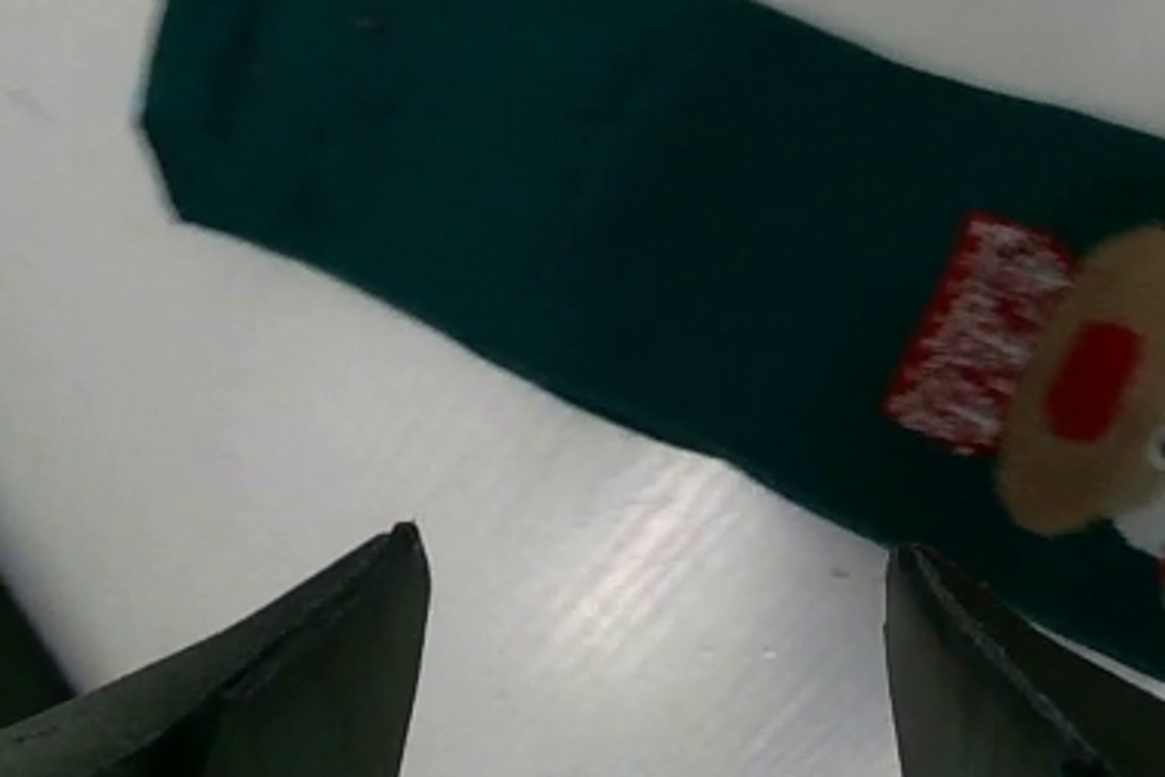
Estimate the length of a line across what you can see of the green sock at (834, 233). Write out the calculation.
Actual size ~ 7.9 cm
Edges: (746, 470), (897, 69)
Size in pixels = sqrt((897 - 746)**2 + (470 - 69)**2) = 428 px
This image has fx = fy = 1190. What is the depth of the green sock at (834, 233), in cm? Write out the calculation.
Distance from the camera = focal length * actual size / size in pixels = 1190 * 7.9 / 428 = 22.0 cm
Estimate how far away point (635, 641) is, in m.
0.247
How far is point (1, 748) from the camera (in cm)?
8.2
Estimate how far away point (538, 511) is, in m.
0.250
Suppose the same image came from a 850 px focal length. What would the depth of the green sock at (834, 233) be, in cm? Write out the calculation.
Distance from the camera = focal length * actual size / size in pixels = 850 * 7.9 / 428 = 15.7 cm
